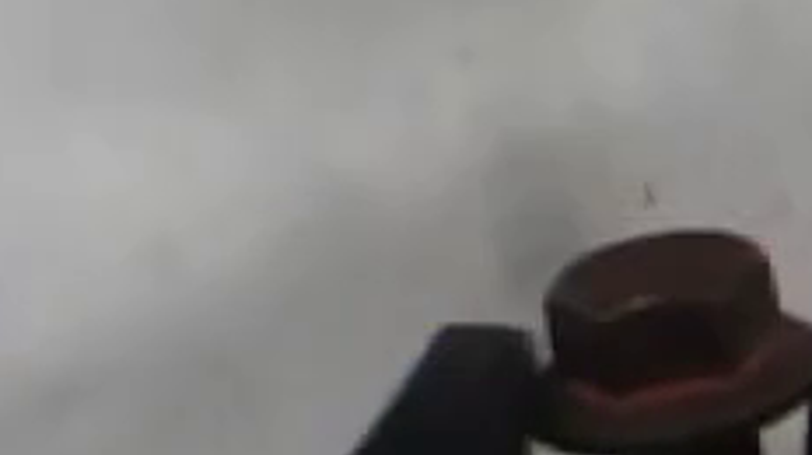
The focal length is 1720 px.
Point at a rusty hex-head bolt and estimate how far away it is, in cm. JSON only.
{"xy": [673, 348], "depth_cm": 10.7}
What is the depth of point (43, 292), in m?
0.191
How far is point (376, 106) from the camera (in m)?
0.204
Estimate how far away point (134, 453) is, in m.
0.190
